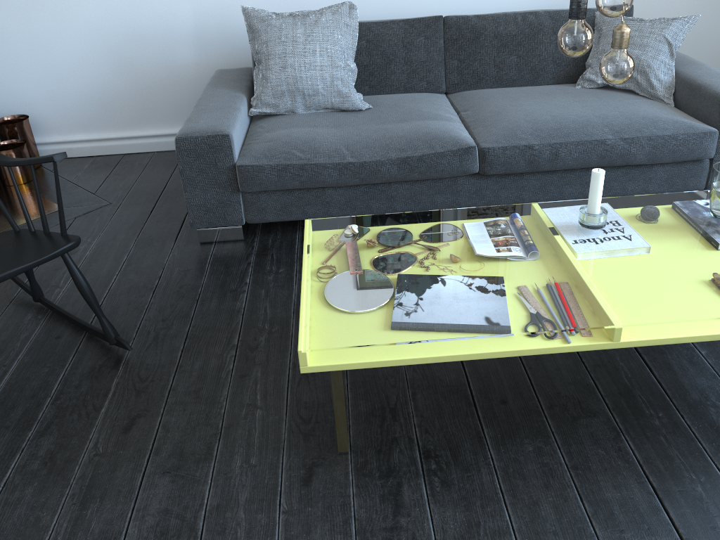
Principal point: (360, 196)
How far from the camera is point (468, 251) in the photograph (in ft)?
39.3

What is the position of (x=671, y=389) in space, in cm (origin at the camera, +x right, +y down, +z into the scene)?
(86, 53, 171)

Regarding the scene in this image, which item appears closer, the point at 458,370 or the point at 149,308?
the point at 458,370

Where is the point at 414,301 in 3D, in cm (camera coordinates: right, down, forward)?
(102, 196, 1155)

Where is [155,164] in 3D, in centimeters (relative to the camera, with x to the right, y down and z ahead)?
(-112, -18, 341)

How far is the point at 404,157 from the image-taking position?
2.42 meters

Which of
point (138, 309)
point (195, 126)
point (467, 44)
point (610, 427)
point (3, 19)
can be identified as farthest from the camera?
point (3, 19)

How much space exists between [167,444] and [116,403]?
9.8 inches

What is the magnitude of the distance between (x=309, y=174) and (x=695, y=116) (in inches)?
65.0

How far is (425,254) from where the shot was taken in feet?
39.6

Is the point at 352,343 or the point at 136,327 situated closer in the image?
the point at 136,327

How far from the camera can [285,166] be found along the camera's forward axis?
2.41 metres

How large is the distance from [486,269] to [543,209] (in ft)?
5.46

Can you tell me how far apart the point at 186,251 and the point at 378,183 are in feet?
2.73

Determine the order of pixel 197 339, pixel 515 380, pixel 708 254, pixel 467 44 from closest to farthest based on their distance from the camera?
pixel 515 380 < pixel 197 339 < pixel 467 44 < pixel 708 254

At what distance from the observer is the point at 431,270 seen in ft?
39.0

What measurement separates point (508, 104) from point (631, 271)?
9.25 meters

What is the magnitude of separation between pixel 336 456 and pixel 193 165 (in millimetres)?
1287

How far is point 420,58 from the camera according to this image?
3017 mm

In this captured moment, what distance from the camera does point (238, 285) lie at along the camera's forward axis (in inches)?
89.8

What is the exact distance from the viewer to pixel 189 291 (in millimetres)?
2265

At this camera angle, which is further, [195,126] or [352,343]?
[352,343]

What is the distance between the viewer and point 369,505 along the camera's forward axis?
143 centimetres
